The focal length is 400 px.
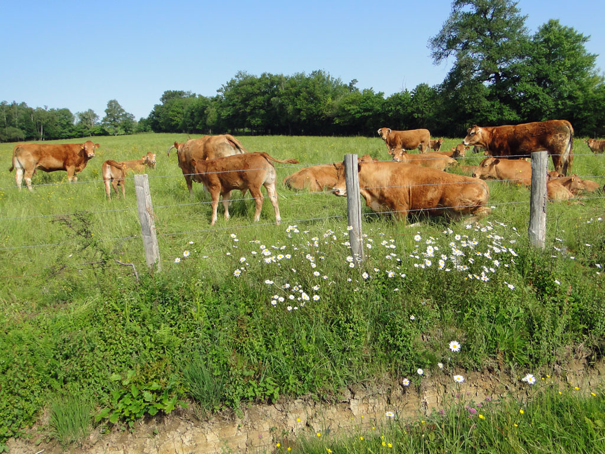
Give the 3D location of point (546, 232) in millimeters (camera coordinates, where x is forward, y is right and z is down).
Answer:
(5918, 3628, 83)

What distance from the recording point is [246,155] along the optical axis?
7527 millimetres

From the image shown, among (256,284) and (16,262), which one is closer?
(256,284)

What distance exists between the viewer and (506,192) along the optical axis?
28.0ft

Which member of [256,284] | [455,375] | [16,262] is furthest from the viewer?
[16,262]

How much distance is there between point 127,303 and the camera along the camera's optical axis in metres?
3.99

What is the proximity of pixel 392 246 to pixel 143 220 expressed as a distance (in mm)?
2871

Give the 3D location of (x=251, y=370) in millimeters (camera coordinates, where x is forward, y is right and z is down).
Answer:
(3502, -444, 1264)

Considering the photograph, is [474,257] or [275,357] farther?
[474,257]

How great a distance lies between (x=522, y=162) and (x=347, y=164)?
8121 millimetres

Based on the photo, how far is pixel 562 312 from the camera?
4027 millimetres

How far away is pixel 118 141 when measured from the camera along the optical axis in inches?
2028

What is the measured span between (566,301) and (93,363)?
15.2ft

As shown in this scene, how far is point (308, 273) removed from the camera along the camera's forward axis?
4.29 meters

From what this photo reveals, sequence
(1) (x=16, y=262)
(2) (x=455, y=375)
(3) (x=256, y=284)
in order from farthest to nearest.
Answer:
(1) (x=16, y=262), (3) (x=256, y=284), (2) (x=455, y=375)

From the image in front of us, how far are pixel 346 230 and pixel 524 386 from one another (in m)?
3.02

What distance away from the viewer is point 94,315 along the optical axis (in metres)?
3.96

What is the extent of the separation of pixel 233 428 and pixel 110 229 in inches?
193

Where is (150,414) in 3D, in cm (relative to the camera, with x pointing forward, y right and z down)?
(330, -126, 155)

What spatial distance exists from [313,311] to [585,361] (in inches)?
103

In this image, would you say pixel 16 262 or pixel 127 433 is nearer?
pixel 127 433

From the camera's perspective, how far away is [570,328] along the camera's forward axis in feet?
12.8

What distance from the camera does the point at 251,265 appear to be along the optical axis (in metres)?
4.60
